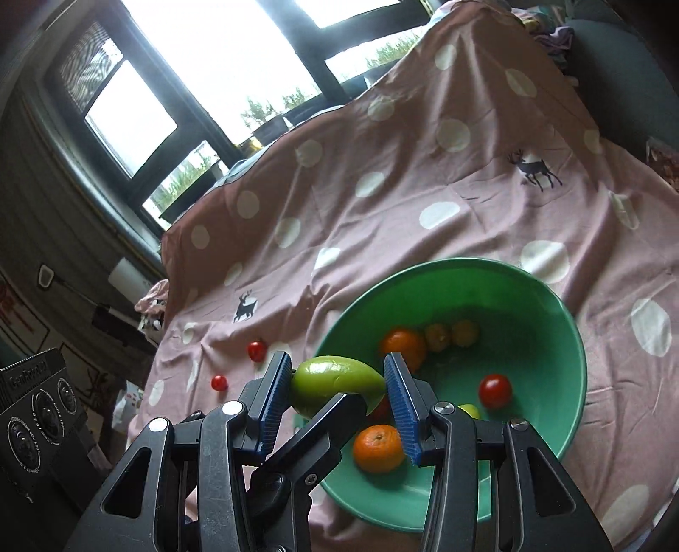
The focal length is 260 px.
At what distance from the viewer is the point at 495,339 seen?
200 millimetres

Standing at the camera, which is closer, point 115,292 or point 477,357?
point 477,357

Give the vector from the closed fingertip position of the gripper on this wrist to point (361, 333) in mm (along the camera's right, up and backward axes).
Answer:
(19, -2, -105)

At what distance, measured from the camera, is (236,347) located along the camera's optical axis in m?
0.395

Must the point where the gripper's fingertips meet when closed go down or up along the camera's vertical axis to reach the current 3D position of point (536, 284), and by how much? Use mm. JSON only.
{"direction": "up", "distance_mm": 42}

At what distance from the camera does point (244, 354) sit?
15.30 inches

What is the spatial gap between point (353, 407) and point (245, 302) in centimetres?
45.1

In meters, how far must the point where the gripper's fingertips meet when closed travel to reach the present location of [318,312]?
0.184

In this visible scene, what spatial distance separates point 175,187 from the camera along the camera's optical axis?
45.90 inches

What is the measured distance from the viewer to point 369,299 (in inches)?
9.08

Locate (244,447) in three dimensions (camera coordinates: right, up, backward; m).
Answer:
(-0.028, -0.046, -0.064)

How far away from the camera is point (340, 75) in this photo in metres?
0.900

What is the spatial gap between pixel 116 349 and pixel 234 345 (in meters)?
2.030

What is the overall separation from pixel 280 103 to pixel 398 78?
2.780ft

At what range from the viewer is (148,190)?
1080mm

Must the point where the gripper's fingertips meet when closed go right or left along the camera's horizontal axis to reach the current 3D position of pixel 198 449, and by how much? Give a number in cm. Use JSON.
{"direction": "left", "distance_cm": 4.1}

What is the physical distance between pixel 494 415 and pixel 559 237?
0.228 meters

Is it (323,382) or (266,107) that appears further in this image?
(266,107)

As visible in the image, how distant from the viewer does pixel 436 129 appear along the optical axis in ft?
1.328

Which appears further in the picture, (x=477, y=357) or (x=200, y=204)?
(x=200, y=204)

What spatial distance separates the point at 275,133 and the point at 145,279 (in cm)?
99.2

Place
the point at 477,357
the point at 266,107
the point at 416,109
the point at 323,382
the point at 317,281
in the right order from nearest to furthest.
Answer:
the point at 323,382
the point at 477,357
the point at 317,281
the point at 416,109
the point at 266,107

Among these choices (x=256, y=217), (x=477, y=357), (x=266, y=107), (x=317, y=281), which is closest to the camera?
(x=477, y=357)

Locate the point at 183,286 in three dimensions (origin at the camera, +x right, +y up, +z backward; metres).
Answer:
(-0.477, 0.016, -0.704)

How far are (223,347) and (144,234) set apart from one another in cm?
123.7

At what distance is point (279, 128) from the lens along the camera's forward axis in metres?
1.108

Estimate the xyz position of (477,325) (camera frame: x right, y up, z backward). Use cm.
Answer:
(12.7, -3.1, -21.4)
